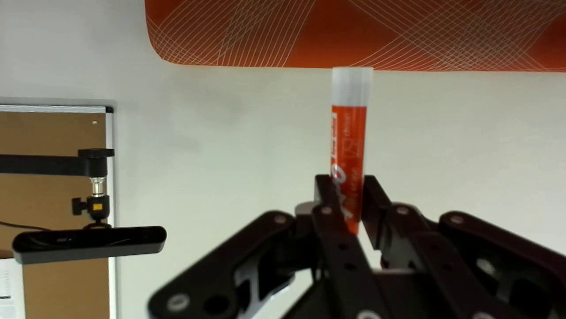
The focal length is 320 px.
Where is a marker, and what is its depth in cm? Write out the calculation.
Position in the image: (349, 146)
Opposite edges: (331, 148), (363, 151)
Size in the image = sqrt((363 - 331)^2 + (151 - 148)^2) = 32 px
Actual size ≈ 1.5 cm
Distance from the camera = focal length * actual size / size in the image = 320 * 1.5 / 32 = 15.0 cm
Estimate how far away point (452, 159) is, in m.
1.15
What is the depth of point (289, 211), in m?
1.12
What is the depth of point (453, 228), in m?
0.12
